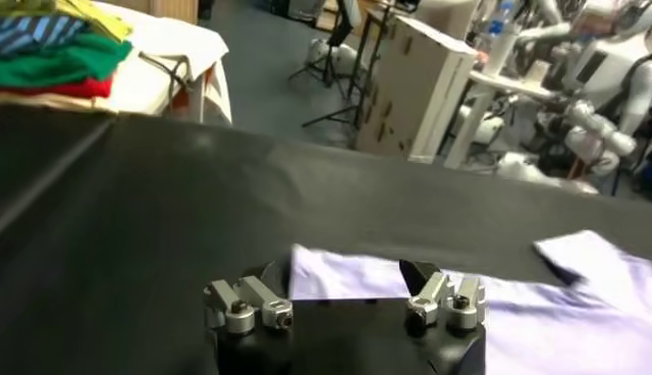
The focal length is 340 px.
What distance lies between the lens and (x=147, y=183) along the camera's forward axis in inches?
14.51

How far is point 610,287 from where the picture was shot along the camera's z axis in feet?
1.340

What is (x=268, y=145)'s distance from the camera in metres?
0.491

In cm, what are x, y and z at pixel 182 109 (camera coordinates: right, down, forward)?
(-44.7, -24.6, 103.7)

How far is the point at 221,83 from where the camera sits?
3.419ft

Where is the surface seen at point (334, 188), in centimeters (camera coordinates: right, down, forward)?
(1.1, -0.1, 44.3)

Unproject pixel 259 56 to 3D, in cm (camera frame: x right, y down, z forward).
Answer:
(-71.2, -139.7, 353.6)

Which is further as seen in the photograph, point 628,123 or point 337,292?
point 628,123

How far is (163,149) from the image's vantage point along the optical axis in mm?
425

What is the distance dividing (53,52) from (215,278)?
0.420 m

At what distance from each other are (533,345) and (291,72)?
11.020 ft

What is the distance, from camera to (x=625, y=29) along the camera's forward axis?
162.1 centimetres

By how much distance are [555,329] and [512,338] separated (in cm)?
6.0

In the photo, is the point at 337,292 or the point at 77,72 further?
the point at 77,72

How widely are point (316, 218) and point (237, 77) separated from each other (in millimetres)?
2811

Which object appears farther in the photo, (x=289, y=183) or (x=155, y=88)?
(x=155, y=88)

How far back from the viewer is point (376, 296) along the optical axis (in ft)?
1.034

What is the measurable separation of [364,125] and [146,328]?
1.806 meters

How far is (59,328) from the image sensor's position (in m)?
0.231

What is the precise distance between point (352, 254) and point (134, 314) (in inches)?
7.99

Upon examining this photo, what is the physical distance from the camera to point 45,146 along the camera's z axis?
37.9 cm

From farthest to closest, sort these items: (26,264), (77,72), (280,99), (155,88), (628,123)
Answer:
1. (280,99)
2. (628,123)
3. (155,88)
4. (77,72)
5. (26,264)

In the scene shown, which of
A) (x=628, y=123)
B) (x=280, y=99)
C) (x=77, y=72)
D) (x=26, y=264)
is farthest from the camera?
(x=280, y=99)
